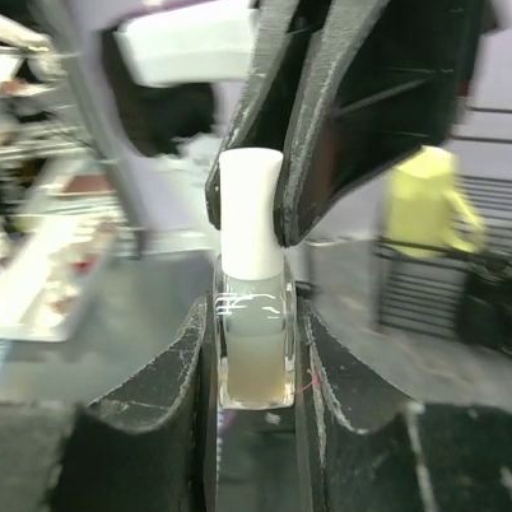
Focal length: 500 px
> What would a ruler say the white cap at [248, 171] is, lengthwise?
(1) 1.3 in
(2) 0.4 in
(3) 0.7 in
1
> gripper aperture needed for the white cap at [248, 171]?
0.5 in
> From this vantage point, how far off is the white cap at [248, 171]?
(1) 2.8 in
(2) 12.4 in
(3) 4.6 in
(4) 7.6 in
3
